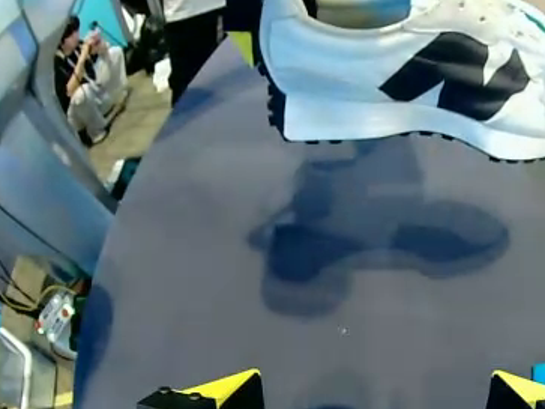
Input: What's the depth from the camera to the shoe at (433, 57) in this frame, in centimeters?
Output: The depth is 15.9 centimeters.
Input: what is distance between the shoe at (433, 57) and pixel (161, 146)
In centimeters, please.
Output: About 50.8 centimeters, straight-line.
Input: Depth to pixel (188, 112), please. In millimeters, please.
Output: 607 millimeters from the camera.
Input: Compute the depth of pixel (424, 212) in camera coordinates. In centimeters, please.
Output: It's roughly 39.0 centimeters from the lens.
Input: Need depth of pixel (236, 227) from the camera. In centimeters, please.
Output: Its depth is about 43.6 centimeters.
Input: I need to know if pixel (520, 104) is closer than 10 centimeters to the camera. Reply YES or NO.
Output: NO.
